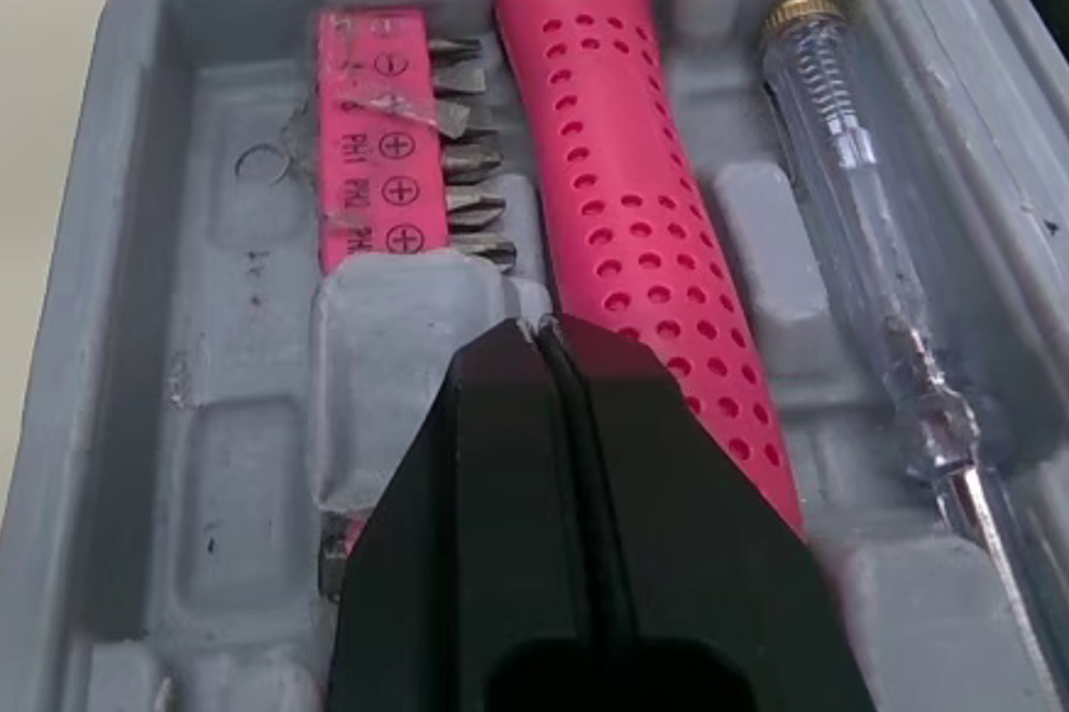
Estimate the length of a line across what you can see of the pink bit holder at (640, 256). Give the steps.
Physical size: about 2.0 cm
Edges: (555, 283), (712, 234)
Size in the image = sqrt((712 - 555)^2 + (283 - 234)^2) = 164 px
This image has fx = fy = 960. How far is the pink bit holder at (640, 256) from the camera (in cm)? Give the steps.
Distance = focal length * physical size / size in the image = 960 * 2.0 / 164 = 11.7 cm
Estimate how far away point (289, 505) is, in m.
0.114
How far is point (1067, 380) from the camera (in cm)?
10.1
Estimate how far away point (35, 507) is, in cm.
9.7
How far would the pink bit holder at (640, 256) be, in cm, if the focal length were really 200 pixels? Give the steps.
Distance = focal length * physical size / size in the image = 200 * 2.0 / 164 = 2.4 cm
